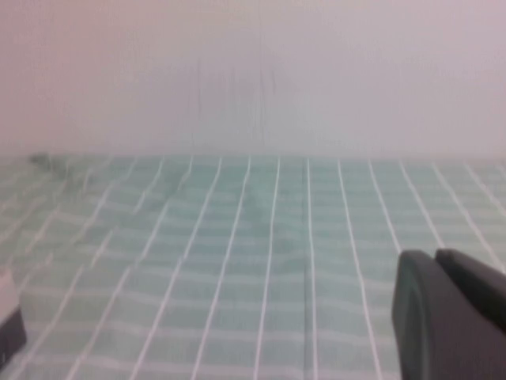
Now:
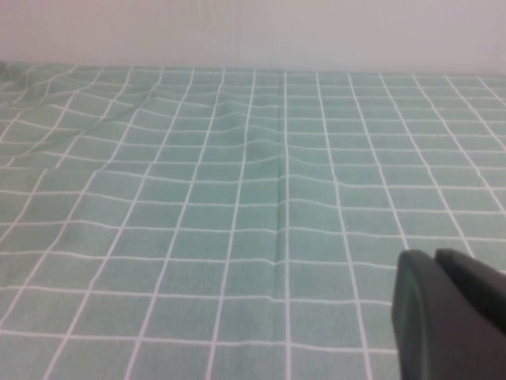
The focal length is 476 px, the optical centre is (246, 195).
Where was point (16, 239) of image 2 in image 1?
[53, 342]
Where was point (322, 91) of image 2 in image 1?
[344, 181]
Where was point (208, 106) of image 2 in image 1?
[234, 198]
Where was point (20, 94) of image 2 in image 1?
[59, 187]
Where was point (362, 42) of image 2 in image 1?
[381, 132]
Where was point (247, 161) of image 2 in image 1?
[274, 256]
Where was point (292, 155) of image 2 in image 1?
[317, 250]
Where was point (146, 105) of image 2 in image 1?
[176, 197]
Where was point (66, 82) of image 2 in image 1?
[102, 175]
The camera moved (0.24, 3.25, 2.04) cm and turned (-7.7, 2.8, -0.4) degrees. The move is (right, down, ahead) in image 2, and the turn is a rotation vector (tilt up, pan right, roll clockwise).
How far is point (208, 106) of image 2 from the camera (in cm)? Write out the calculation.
Same point in image 1: (234, 198)
Lens distortion: small
With the camera's turn undone = (234, 198) rotated by (7.7, -2.8, 0.4) degrees = (211, 133)
Shift in y = 133 - 106 = 27 px
Pixels from centre = 133 - 195 = -62 px
Depth = (focal length × move down - pixels from centre × move ahead) / shift = (476 × 3.25 - (-62) × 2.04) / 27 = (1547 - (-126.48)) / 27 = 1673.48 / 27 = 62.0 cm
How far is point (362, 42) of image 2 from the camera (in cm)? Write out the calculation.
Same point in image 1: (381, 132)
Lens distortion: small
With the camera's turn undone = (381, 132) rotated by (7.7, -2.8, 0.4) degrees = (360, 67)
Shift in y = 67 - 42 = 25 px
Pixels from centre = 67 - 195 = -128 px
Depth = (focal length × move down - pixels from centre × move ahead) / shift = (476 × 3.25 - (-128) × 2.04) / 25 = (1547 - (-261.12)) / 25 = 1808.12 / 25 = 72.3 cm
